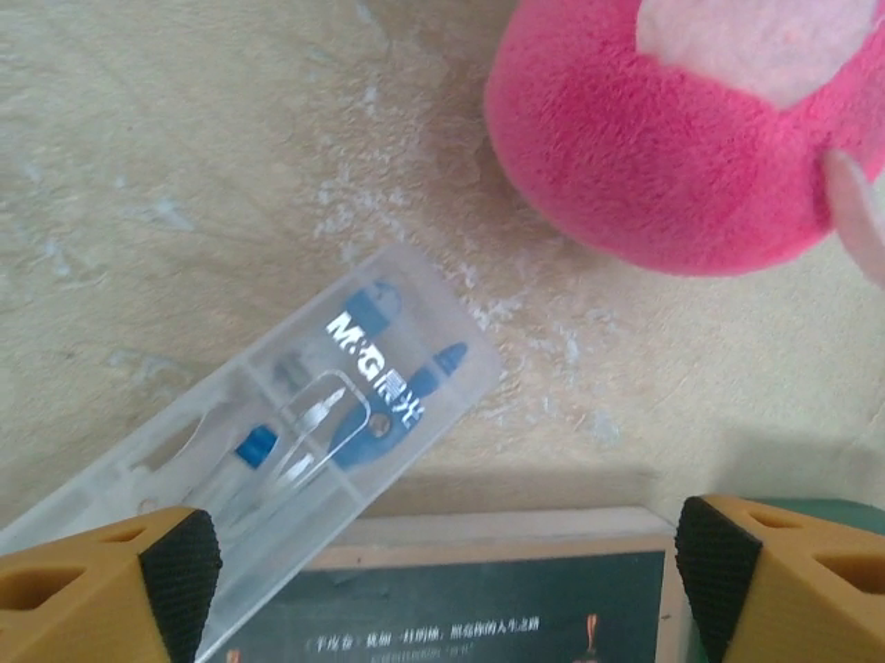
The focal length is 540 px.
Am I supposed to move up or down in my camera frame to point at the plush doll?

Up.

